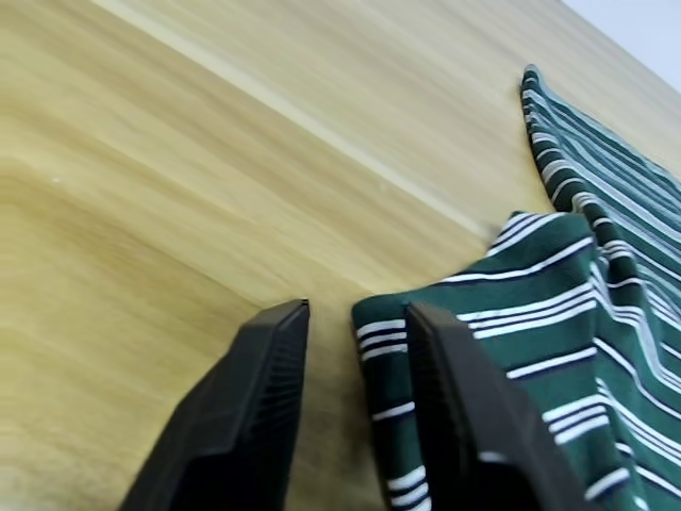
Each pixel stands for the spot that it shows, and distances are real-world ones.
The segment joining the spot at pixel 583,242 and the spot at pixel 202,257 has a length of 6.3 in.
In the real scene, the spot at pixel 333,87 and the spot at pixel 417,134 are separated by 2.1 in, point to point.
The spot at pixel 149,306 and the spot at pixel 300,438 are 2.2 in apart.
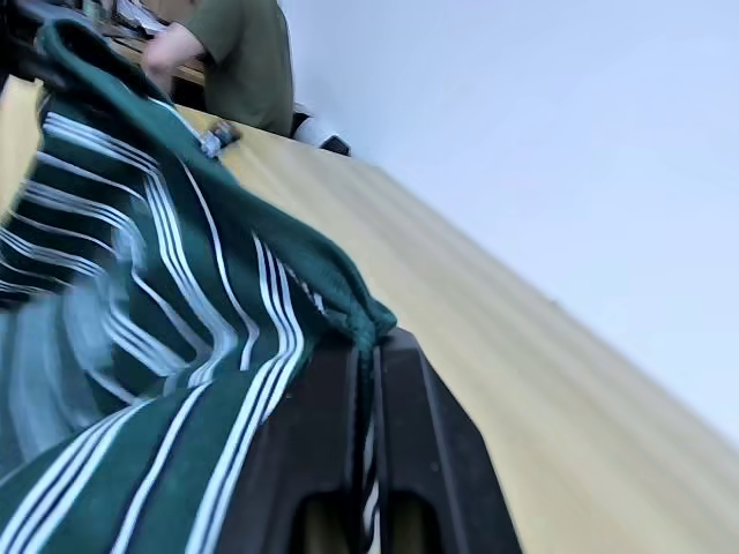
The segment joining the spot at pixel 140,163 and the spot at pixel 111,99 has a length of 1.1 in.
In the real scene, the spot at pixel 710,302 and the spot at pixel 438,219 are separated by 20.7 in, point to point.
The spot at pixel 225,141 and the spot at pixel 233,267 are 27.0 in apart.
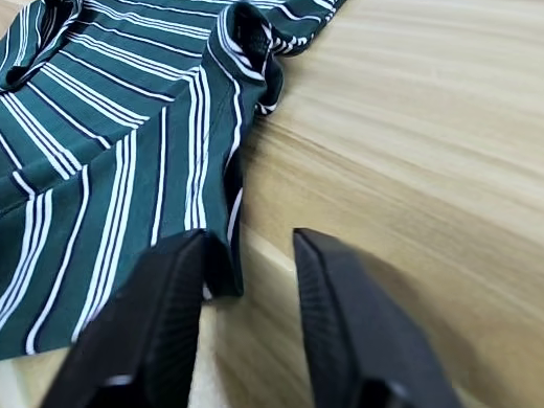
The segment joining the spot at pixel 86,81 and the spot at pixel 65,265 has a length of 6.2 in.
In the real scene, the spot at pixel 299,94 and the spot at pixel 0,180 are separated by 6.5 in, point to point.
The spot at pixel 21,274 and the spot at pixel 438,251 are 6.3 in apart.
